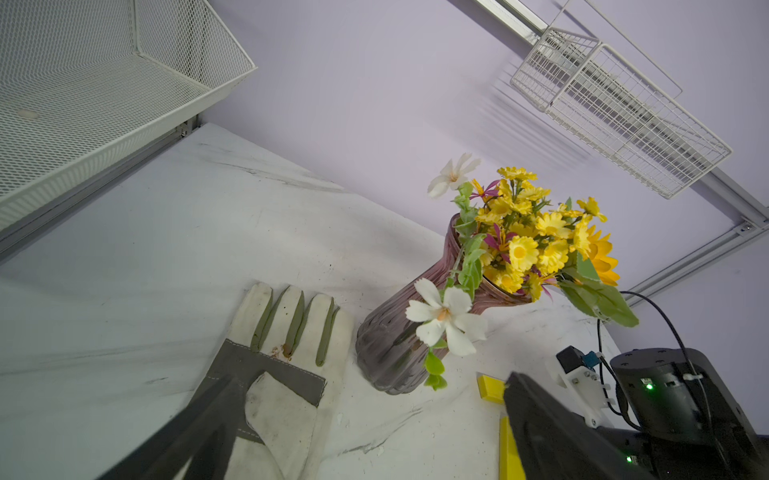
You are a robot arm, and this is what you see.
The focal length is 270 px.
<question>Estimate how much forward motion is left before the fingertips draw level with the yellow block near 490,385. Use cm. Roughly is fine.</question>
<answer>21</answer>
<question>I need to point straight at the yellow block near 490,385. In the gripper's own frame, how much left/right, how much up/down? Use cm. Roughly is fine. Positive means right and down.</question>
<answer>(17, 29)</answer>
